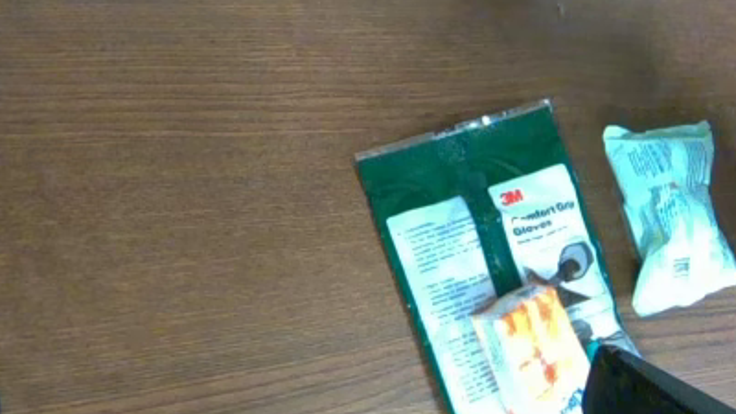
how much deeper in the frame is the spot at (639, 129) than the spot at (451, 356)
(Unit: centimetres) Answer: Taking the spot at (451, 356) as the reference, the spot at (639, 129) is farther away by 9.2 cm.
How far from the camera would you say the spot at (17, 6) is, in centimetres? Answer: The spot at (17, 6) appears at a camera distance of 32.9 cm.
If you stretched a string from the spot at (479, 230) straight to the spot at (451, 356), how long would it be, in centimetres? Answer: The straight-line distance between the spot at (479, 230) and the spot at (451, 356) is 7.8 cm.
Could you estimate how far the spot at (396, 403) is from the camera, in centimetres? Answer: Relative to the camera, the spot at (396, 403) sits at a depth of 36.1 cm.
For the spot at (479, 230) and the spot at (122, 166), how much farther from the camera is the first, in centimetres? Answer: The depth of the spot at (479, 230) minus the depth of the spot at (122, 166) comes out to 5.3 cm.
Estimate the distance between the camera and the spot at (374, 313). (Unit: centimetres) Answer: Seen from the camera, the spot at (374, 313) lies at a depth of 36.7 cm.
